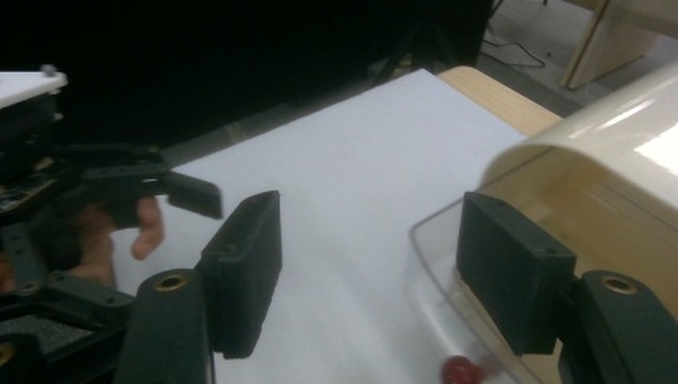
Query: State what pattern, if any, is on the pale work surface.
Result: None, it's plain
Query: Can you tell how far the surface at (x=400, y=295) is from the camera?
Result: about 32.0 centimeters
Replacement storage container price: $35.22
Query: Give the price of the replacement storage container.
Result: The replacement storage container costs $35.22.
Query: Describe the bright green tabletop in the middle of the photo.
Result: The tabletop surface is not green; it is plain white or pale grey.
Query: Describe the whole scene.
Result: Two dark gripper jaws reach over a pale work surface, with a glossy cream container that has a clear plastic part on the right. On the left, a hand is partly visible behind another dark mechanical gripper. The background is mostly black, with a carpeted floor and some furniture at the upper right.
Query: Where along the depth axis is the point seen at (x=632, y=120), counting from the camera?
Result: about 14.2 centimeters
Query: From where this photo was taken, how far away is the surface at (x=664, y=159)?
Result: about 12.5 centimeters
